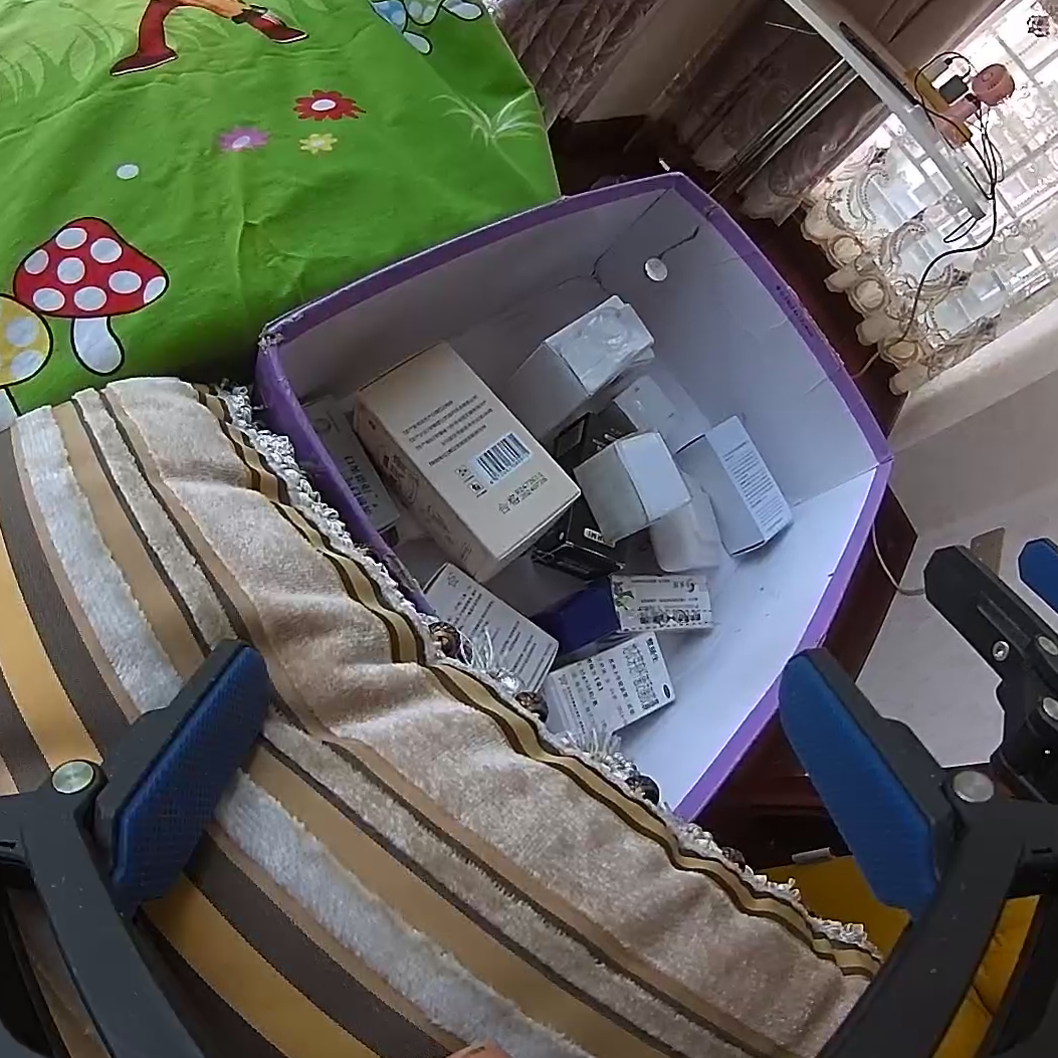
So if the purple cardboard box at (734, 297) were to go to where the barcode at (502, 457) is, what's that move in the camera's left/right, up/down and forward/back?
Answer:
Left 15.3 cm, down 11.2 cm, back 12.9 cm
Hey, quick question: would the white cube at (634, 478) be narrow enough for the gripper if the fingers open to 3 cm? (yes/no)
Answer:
No
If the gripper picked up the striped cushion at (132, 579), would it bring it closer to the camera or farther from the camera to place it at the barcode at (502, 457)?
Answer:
Farther
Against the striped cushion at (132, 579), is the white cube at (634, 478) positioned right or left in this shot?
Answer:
Right
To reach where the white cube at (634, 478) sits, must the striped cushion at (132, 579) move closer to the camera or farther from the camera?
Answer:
Farther
